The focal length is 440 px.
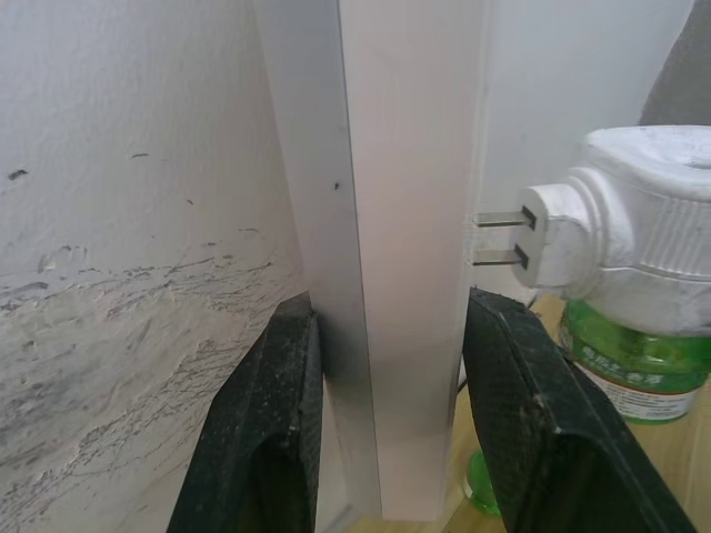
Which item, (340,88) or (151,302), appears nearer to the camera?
(340,88)

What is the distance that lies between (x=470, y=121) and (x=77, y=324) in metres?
0.11

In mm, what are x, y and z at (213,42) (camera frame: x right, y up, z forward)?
(-35, 56, 110)

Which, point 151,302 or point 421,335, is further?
point 151,302

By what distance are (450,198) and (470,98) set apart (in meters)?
0.01

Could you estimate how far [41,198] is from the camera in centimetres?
9.6

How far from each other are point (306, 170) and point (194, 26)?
0.215 ft

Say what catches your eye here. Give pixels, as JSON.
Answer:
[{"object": "bottle", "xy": [638, 361]}]

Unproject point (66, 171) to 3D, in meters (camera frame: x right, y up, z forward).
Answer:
(-0.065, 0.021, 0.098)

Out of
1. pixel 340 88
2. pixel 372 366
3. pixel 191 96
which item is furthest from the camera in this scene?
pixel 191 96

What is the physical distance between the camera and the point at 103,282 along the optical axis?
115 mm

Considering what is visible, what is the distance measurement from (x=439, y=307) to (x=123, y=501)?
0.15 meters

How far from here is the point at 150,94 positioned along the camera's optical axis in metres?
0.10

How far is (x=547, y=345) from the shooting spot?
6.9 centimetres

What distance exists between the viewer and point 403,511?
11.6 cm

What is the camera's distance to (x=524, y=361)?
6.6 centimetres

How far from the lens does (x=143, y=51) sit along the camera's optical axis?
0.328 feet

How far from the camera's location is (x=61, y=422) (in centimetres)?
12.4
